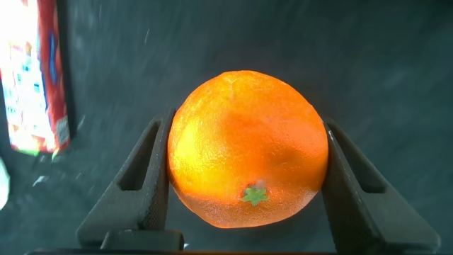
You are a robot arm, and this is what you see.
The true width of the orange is 7 cm.
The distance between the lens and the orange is 8 cm.
